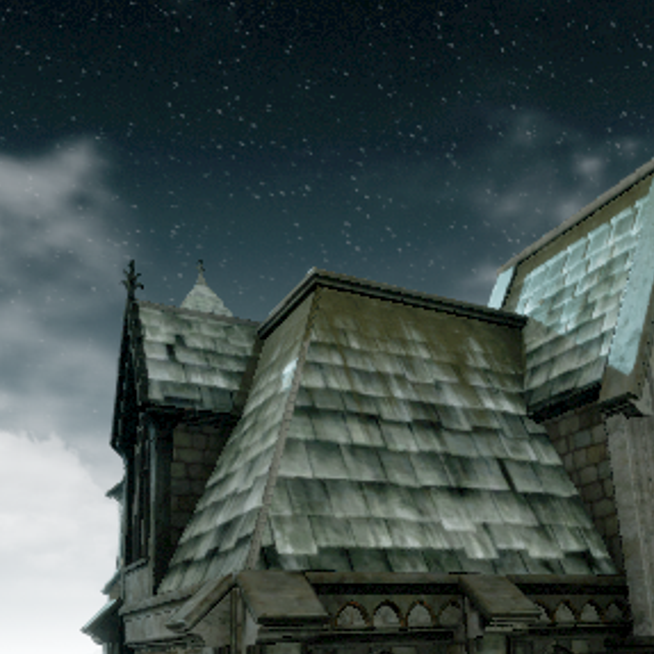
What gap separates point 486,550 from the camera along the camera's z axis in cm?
1085

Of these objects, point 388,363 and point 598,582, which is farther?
point 388,363

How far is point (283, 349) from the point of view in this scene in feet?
46.4

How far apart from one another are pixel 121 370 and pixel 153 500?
12.0 ft

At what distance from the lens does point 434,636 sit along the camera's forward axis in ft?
32.1

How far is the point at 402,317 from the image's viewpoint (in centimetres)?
1490

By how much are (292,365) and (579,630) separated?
6.46 metres

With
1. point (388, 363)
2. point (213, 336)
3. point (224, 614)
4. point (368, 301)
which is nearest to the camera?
point (224, 614)

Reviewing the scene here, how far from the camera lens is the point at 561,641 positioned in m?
11.0

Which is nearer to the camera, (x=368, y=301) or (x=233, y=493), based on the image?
(x=233, y=493)

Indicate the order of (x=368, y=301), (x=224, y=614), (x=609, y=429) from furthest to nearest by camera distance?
(x=368, y=301) > (x=609, y=429) > (x=224, y=614)

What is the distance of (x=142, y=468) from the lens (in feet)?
50.1

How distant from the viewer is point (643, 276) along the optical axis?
1361 centimetres

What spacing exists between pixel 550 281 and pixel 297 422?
323 inches

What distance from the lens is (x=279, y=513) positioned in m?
9.72

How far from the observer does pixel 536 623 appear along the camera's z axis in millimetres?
10430

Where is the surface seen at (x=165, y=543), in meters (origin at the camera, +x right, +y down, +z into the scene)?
(-2.94, 3.95, 12.70)

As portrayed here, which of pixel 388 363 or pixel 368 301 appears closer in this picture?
pixel 388 363

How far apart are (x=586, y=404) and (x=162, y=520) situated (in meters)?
8.01

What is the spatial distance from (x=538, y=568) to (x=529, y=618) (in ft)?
5.10

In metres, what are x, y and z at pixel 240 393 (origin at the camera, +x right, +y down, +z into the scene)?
(-1.75, 1.43, 14.75)

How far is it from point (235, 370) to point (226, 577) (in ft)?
22.8

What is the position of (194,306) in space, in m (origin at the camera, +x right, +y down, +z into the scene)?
(-6.72, -0.72, 38.00)
